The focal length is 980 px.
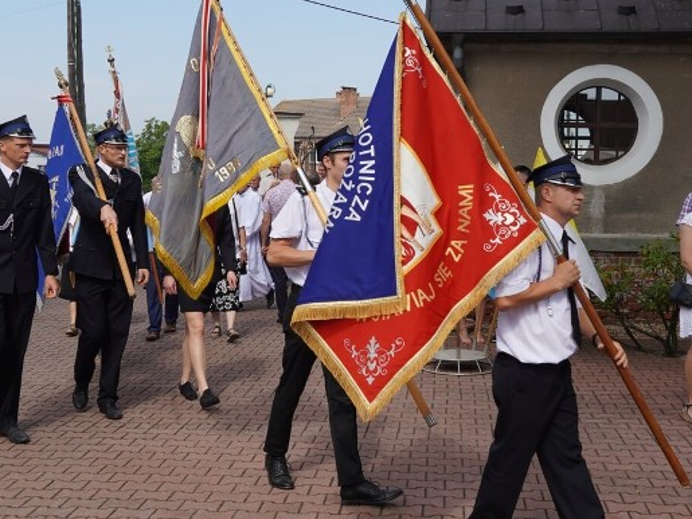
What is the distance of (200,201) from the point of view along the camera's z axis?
21.6 feet

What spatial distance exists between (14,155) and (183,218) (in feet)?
3.99

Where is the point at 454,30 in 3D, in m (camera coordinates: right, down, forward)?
(1.32, -2.78, 11.72)

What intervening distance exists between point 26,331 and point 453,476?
311 centimetres

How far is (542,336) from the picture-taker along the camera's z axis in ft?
14.0

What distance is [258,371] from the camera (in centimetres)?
904

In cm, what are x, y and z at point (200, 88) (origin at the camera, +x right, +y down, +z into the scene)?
(-98, -116, 659)

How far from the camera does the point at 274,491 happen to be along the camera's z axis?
5.56 m

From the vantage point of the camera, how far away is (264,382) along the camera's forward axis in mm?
8539

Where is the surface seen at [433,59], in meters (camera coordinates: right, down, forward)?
(0.41, -0.95, 4.59)

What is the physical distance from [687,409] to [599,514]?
3031mm

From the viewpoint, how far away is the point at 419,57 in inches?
178

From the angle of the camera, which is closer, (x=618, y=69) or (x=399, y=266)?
(x=399, y=266)

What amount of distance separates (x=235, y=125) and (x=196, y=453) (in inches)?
83.2

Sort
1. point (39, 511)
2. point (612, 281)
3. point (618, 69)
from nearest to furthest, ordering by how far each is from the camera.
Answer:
1. point (39, 511)
2. point (612, 281)
3. point (618, 69)

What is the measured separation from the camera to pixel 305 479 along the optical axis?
5772 millimetres

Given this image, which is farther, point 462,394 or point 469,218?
point 462,394

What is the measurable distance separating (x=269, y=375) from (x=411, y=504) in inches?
144

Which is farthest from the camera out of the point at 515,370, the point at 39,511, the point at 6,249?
the point at 6,249

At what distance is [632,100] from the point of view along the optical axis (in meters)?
12.1

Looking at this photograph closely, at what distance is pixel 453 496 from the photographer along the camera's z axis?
5460 millimetres

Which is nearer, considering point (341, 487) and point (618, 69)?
point (341, 487)

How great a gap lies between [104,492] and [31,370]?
4.04 metres
